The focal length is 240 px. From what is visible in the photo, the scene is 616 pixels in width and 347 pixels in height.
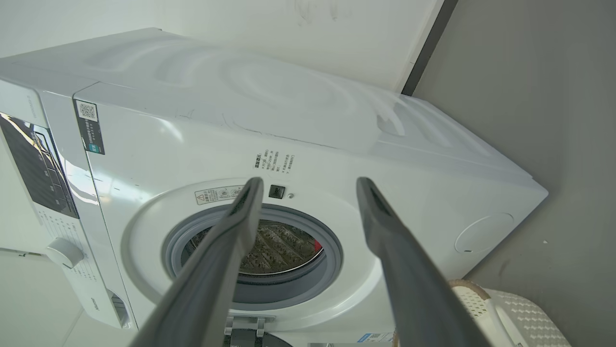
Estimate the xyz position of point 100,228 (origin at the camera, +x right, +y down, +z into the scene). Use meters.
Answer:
(-0.321, 0.090, 0.359)

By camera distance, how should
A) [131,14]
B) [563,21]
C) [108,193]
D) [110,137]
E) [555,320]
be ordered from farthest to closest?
[131,14], [563,21], [555,320], [108,193], [110,137]

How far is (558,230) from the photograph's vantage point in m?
0.389

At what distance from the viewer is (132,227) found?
0.373m

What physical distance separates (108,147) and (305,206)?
27.4cm

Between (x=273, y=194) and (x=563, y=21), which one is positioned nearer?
(x=273, y=194)

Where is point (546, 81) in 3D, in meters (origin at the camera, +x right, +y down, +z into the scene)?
(0.471, -0.175, 0.444)

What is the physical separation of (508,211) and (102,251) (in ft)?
2.319

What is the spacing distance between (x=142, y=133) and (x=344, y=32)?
716 mm

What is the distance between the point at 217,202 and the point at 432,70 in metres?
0.821

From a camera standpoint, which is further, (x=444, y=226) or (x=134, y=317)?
(x=134, y=317)

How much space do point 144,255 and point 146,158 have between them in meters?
0.235

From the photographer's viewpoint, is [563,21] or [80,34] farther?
[80,34]

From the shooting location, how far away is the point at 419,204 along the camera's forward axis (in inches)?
14.85

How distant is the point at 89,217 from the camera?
347 mm

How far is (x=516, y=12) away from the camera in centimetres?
52.4

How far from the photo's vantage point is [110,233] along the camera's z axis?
1.202ft

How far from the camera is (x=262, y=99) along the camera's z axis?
0.387 m

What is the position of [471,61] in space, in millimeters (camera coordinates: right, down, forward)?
(456, -302, 644)

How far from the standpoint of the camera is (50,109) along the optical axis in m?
0.254

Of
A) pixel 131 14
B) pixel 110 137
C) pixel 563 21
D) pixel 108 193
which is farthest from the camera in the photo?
pixel 131 14

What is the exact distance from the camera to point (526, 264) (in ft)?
1.405

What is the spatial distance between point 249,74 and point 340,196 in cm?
32.7
